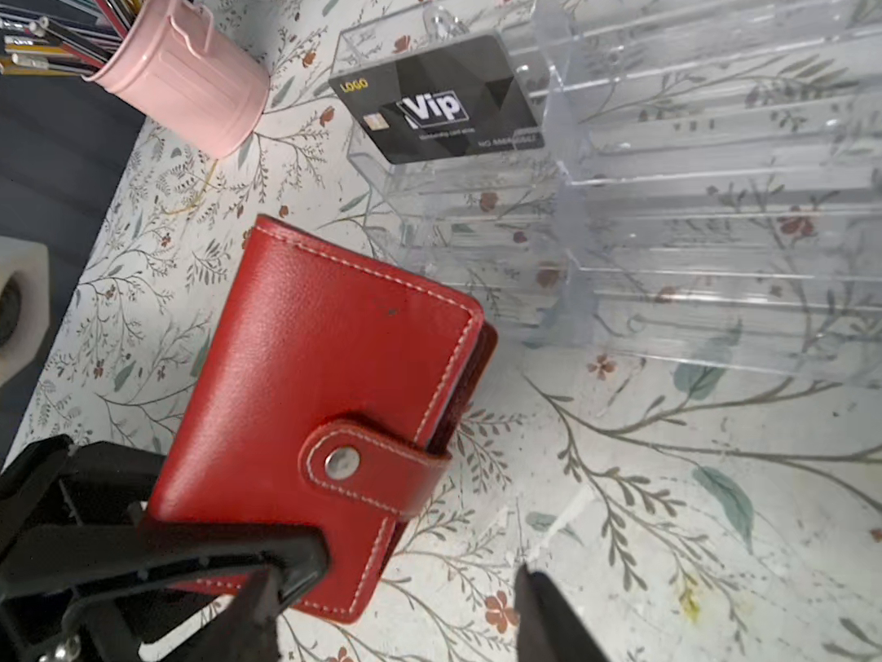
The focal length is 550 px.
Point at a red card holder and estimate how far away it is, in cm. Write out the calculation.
Location: (349, 354)
Edge pixels: (199, 379), (442, 475)
Span in pixels = √((442 − 199)² + (475 − 379)²) = 261 px
True span ≈ 7.2 cm
Distance from the camera = focal length × true span / span in pixels = 550 × 7.2 / 261 = 15.2 cm
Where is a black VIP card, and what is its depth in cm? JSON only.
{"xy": [436, 106], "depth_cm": 23.0}
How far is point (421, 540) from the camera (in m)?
0.253
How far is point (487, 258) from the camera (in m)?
0.282
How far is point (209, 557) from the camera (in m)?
0.148
